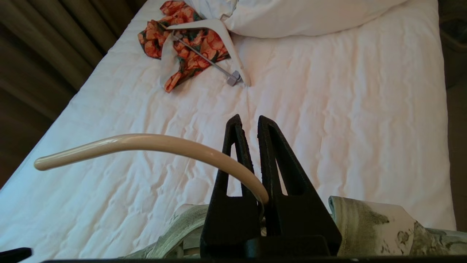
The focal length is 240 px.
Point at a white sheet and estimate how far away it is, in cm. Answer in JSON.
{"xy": [347, 88], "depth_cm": 66.6}
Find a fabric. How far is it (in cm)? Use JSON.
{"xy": [266, 18], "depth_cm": 74.7}
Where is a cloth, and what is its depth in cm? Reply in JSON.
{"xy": [201, 38], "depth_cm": 84.1}
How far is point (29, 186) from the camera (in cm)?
71.2
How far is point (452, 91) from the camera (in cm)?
120.1
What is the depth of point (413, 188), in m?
0.49
